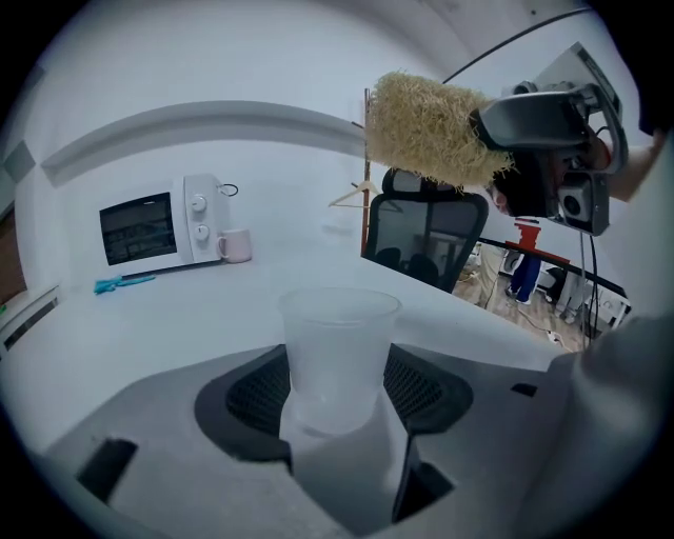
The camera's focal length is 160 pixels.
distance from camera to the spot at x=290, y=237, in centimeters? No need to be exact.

The spot at x=290, y=237 sits about 95 centimeters away.

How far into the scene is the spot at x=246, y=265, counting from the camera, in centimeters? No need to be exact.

I'd estimate 40 centimeters.

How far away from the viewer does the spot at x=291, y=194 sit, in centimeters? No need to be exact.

About 87 centimeters.

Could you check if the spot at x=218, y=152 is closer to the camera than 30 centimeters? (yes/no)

No

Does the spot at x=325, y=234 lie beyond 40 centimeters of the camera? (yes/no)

Yes

